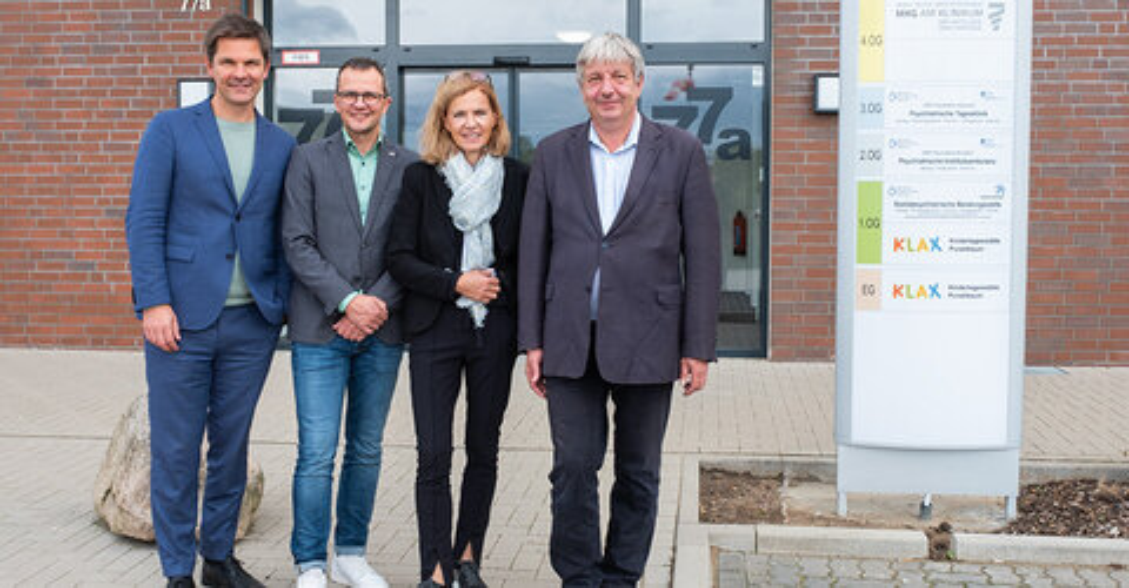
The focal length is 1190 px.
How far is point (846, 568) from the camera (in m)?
4.67
